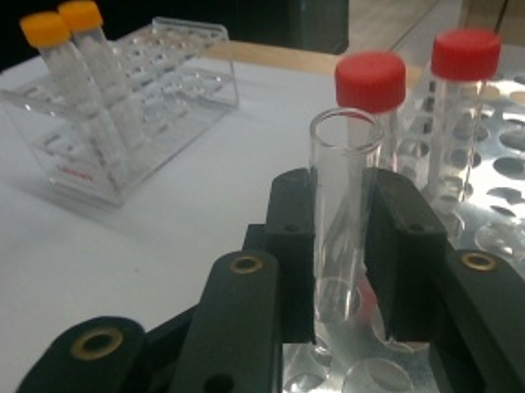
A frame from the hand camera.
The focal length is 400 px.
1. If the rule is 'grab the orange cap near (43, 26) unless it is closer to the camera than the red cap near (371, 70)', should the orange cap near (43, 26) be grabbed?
yes
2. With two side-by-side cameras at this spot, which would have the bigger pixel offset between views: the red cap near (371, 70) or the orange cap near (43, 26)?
the red cap
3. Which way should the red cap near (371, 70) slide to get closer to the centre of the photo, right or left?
left
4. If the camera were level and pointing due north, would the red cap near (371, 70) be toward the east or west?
east
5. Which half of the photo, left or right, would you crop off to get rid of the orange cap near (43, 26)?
left
